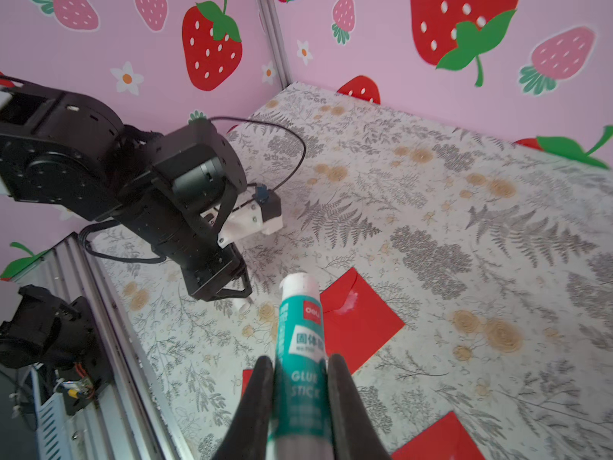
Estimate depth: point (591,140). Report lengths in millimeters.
412 mm
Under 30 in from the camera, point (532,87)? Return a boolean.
True
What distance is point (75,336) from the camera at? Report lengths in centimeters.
39.7 cm
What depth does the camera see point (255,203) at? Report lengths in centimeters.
30.5 cm
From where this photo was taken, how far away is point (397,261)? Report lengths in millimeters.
406 mm
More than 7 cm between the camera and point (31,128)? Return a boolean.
True
